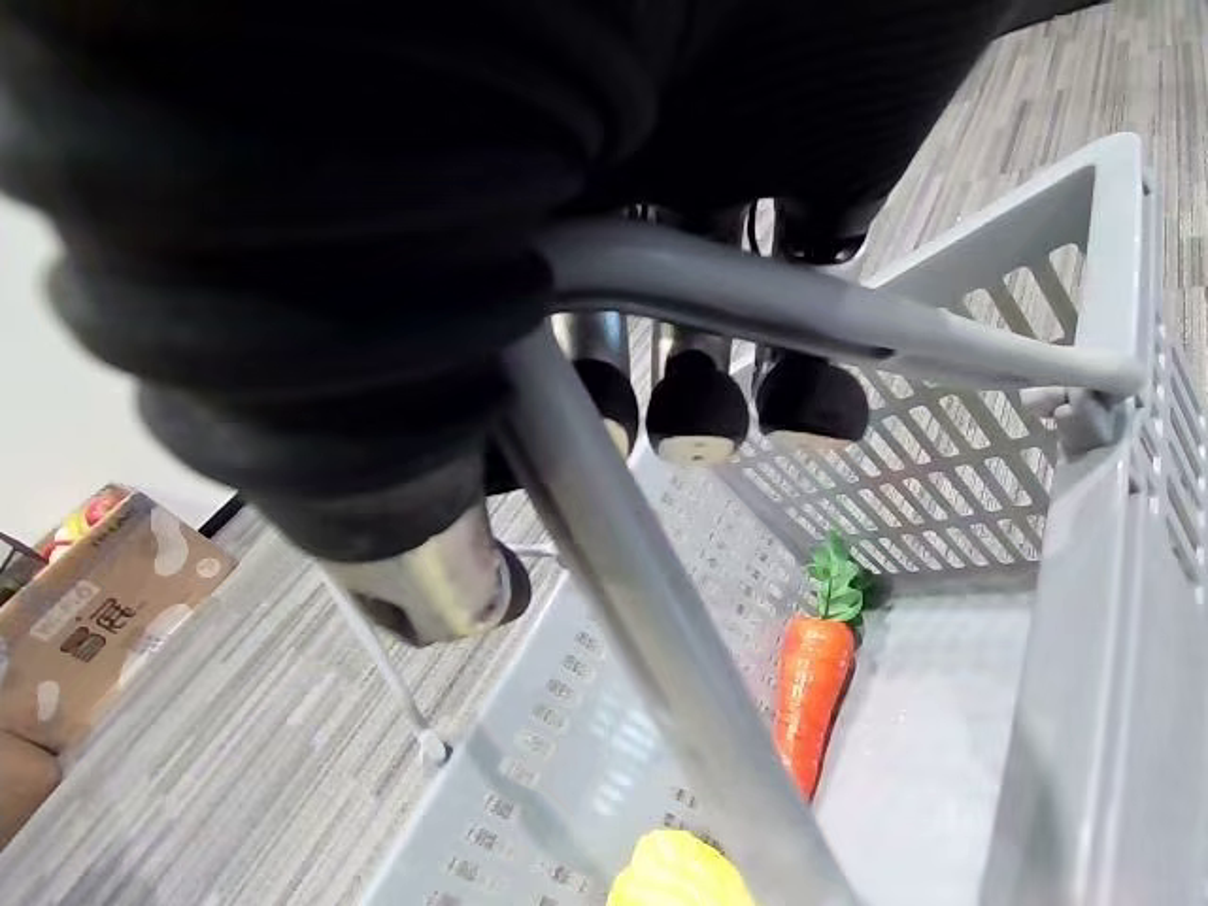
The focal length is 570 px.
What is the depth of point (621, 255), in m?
0.065
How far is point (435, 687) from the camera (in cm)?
90.9
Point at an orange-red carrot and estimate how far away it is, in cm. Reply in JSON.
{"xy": [820, 646], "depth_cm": 34.6}
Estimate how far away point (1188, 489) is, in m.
0.164
